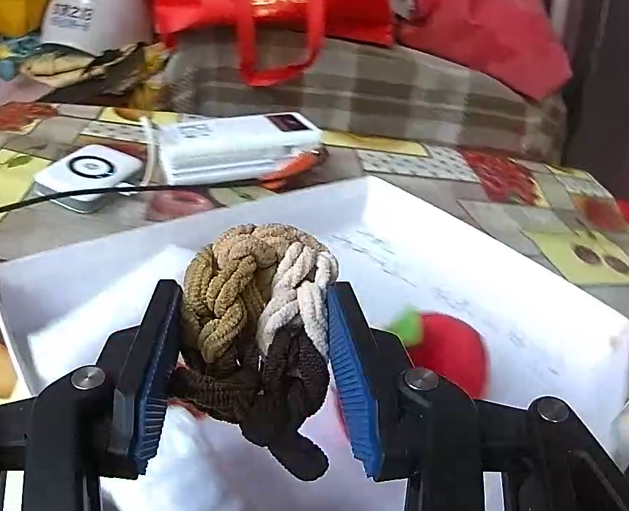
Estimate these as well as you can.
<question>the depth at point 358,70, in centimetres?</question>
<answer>65.9 centimetres</answer>
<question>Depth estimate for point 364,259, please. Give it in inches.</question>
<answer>13.1 inches</answer>
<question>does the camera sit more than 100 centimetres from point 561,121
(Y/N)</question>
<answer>N</answer>
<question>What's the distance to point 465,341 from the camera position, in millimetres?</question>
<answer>178 millimetres</answer>
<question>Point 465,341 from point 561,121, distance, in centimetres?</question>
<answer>72.6 centimetres</answer>
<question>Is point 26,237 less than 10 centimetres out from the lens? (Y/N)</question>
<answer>N</answer>
